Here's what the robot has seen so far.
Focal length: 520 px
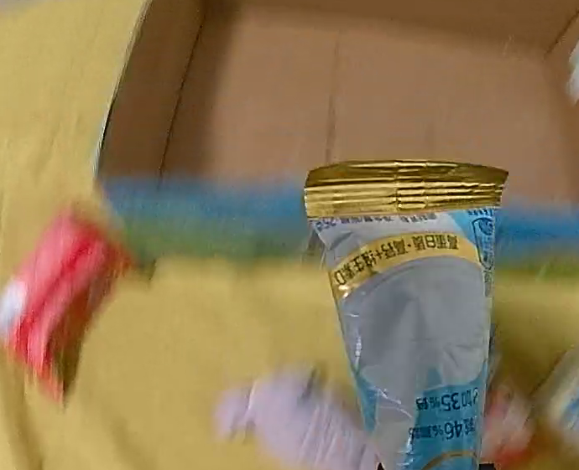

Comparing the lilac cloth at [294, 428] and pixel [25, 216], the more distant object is pixel [25, 216].
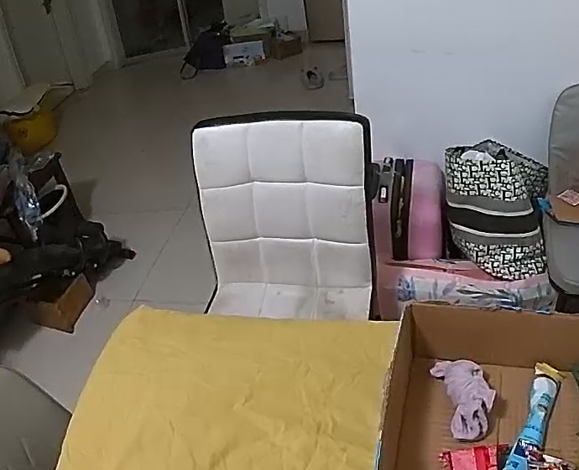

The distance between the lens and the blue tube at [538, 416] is 54 cm.
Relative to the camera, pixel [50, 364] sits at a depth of 189 cm.
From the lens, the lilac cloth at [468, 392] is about 56 cm away.
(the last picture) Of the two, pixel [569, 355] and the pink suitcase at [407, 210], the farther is the pink suitcase at [407, 210].
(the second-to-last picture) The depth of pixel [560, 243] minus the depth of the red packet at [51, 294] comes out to -6 cm.
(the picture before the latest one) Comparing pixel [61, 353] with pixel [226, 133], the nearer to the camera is pixel [61, 353].
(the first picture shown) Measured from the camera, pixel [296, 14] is 44 cm away.
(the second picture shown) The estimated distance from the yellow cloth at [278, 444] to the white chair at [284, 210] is 64 cm.
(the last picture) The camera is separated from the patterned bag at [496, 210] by 123 cm.
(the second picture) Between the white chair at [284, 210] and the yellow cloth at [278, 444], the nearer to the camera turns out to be the yellow cloth.
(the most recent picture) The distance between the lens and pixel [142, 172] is 291 cm.
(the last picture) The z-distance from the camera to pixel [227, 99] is 348 cm.
